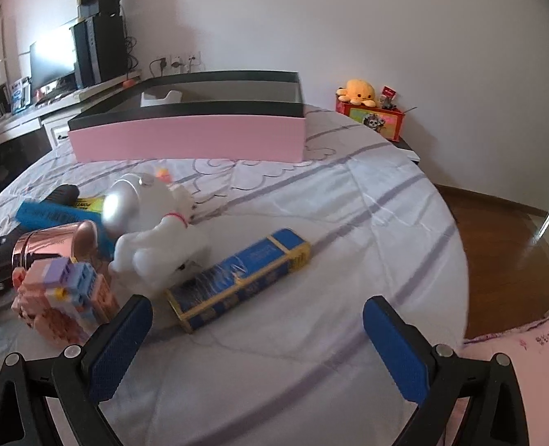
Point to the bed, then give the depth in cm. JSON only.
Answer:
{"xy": [302, 356], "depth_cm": 9.9}

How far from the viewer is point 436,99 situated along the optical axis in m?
1.136

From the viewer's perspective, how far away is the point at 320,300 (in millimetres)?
123

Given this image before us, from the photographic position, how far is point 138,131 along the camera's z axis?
22.0cm

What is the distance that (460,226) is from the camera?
1.307m

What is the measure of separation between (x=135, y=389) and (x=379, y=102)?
135.6 centimetres

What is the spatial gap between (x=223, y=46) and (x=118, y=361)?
1387 millimetres

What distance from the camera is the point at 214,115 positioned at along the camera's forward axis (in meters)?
0.211

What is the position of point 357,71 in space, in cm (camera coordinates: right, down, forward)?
(44.8, -79.3, 110.8)

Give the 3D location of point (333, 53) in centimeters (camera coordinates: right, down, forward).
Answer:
(31.6, -86.5, 105.5)

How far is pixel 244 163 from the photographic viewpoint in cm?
23.0

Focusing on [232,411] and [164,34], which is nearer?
[232,411]

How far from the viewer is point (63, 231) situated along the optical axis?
0.097 m

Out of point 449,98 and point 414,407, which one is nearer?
point 414,407

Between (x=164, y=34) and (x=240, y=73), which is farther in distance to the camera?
(x=164, y=34)

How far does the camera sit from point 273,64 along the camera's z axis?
1.115 m

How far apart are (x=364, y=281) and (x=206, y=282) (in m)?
0.085

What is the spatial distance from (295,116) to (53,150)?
1.247ft
